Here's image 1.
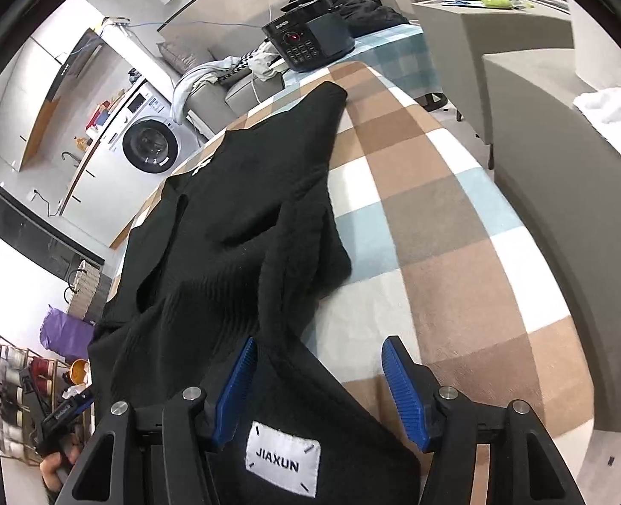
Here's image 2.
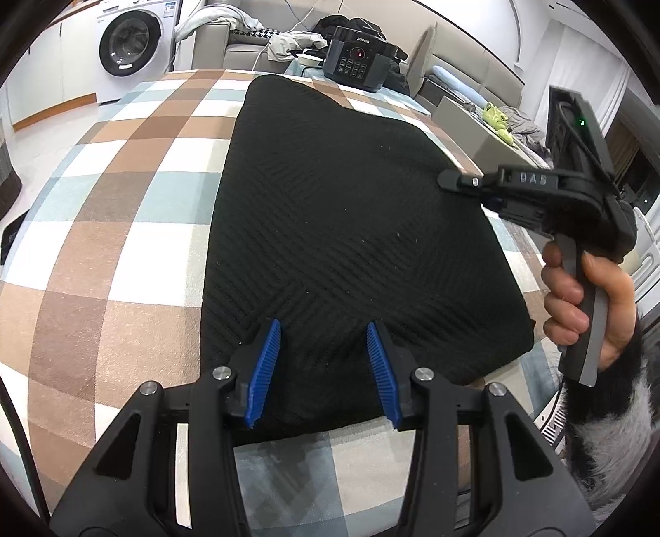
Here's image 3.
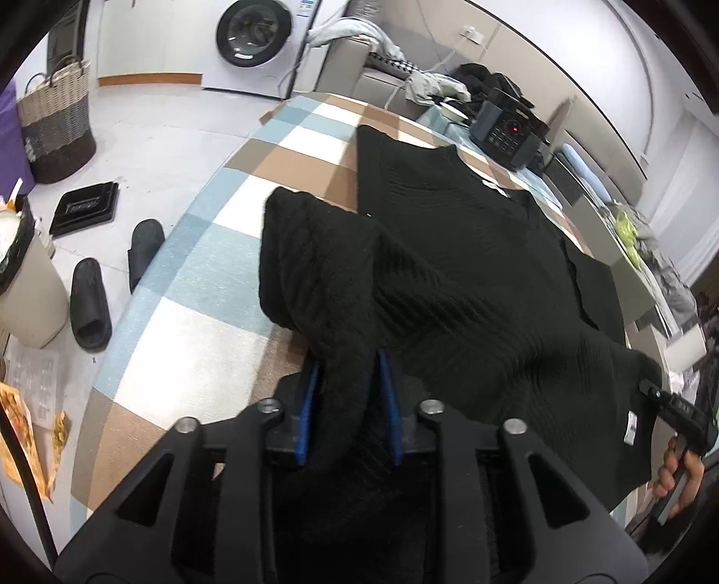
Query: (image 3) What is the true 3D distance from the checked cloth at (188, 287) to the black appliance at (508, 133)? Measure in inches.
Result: 40.7 inches
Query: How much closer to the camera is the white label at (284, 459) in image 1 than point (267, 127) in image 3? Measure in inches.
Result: 5.5 inches
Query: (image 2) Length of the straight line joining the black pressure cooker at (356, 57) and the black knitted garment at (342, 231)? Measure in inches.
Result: 37.9 inches
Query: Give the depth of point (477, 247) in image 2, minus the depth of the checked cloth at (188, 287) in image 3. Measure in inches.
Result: 2.3 inches
